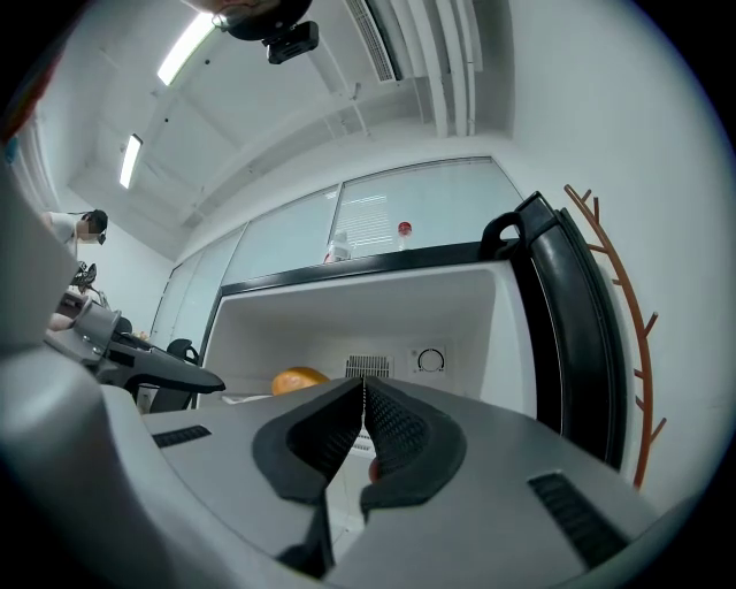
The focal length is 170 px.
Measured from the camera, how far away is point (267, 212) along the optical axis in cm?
139.1

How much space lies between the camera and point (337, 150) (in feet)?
4.806

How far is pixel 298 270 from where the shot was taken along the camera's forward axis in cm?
19.3

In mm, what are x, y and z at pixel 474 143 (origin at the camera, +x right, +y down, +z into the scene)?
(774, -1073, 904)

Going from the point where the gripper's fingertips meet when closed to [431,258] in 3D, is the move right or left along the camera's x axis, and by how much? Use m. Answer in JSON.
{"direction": "right", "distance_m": 0.062}

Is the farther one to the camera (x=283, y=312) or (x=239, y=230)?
(x=239, y=230)

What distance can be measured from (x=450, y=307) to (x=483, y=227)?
2.388ft

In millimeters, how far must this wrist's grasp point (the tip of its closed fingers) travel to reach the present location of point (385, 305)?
100

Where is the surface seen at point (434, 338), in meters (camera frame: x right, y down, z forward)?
(0.120, 0.085, 0.295)

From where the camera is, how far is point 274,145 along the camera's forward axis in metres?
1.556

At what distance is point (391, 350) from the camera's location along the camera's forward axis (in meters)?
0.319

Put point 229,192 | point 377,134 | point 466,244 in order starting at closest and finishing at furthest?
point 466,244, point 377,134, point 229,192

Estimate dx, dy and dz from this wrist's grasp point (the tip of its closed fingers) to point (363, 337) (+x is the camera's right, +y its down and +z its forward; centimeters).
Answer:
(0.0, 3.9, 22.9)

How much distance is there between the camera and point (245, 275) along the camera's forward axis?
3.609ft

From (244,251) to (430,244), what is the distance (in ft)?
4.651

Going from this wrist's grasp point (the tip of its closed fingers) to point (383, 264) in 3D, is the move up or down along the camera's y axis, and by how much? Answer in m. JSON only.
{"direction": "up", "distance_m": 0.078}

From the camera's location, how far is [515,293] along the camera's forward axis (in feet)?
0.334

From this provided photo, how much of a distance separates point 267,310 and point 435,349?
0.941 ft

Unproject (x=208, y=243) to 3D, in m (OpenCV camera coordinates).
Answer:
(-2.102, -0.638, 1.780)

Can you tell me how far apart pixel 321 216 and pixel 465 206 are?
845 mm

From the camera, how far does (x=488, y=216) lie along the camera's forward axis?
0.684m

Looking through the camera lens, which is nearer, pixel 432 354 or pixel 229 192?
pixel 432 354

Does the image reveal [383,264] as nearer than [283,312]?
Yes

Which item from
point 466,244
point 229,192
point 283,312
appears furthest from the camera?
point 229,192

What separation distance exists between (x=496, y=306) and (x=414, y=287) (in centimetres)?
7.1

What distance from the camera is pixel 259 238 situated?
124.1 centimetres

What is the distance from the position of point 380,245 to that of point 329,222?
0.403 meters
